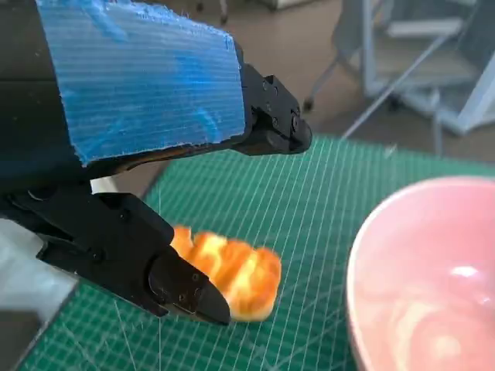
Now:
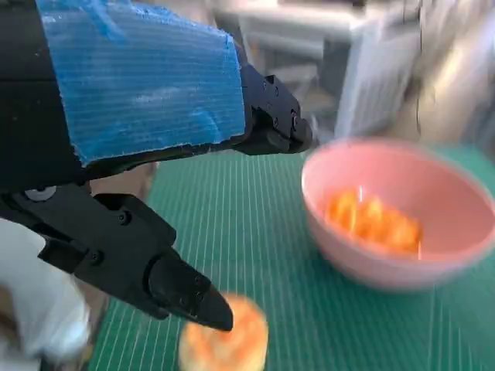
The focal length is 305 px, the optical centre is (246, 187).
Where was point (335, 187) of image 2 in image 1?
[415, 238]
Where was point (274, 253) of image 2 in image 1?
[288, 308]
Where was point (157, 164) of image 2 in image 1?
hidden
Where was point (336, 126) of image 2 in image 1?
[466, 104]
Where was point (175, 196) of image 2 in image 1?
[195, 181]
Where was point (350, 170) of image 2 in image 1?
[453, 217]
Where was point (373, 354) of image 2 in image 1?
out of view
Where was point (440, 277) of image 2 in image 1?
out of view
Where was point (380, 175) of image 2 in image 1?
out of view
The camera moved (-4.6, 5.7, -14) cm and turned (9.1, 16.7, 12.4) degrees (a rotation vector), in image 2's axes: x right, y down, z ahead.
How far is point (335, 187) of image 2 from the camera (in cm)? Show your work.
In image 1: (415, 238)
Lens distortion: small
Without the rotation = (415, 238) rotated by (-9.1, -16.7, -12.4) degrees = (327, 255)
Disparity in y = 255 − 187 = 68 px
Pixels from centre = 255 − 187 = 68 px
Depth = (focal length × move down − pixels from centre × move ahead) ÷ disparity = (305 × 5.7 − 68 × (-14)) ÷ 68 = (1738.5 − (-952)) ÷ 68 = 2690.5 ÷ 68 = 39.6 cm
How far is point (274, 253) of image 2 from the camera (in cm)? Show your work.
In image 1: (288, 308)
Lens distortion: small
Without the rotation = (288, 308) rotated by (-9.1, -16.7, -12.4) degrees = (231, 363)
Disparity in y = 363 − 253 = 110 px
Pixels from centre = 363 − 187 = 176 px
Depth = (focal length × move down − pixels from centre × move ahead) ÷ disparity = (305 × 5.7 − 176 × (-14)) ÷ 110 = (1738.5 − (-2464)) ÷ 110 = 4202.5 ÷ 110 = 38.2 cm
